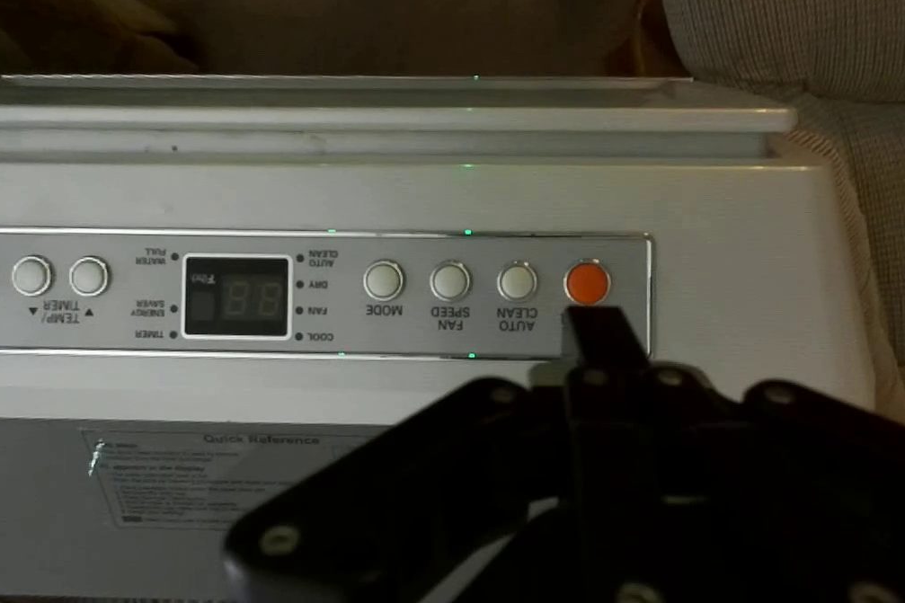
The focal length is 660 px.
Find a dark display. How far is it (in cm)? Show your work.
Location: (236, 285)
Endpoints: (186, 296), (289, 297)
Span in pixels = sqrt((289 - 186)^2 + (297 - 296)^2) = 103 px
Actual span ≈ 4.0 cm
Distance from the camera = focal length * actual span / span in pixels = 660 * 4.0 / 103 = 25.6 cm
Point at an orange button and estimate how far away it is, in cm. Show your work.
Location: (588, 280)
Endpoints: (565, 283), (609, 283)
Span in pixels = 609 - 565 = 44 px
Actual span ≈ 1.7 cm
Distance from the camera = focal length * actual span / span in pixels = 660 * 1.7 / 44 = 25.5 cm
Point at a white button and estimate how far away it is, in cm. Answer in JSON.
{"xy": [89, 271], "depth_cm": 25.6}
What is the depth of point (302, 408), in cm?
25.4
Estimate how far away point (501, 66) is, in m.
1.03
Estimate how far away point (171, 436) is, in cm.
28.0
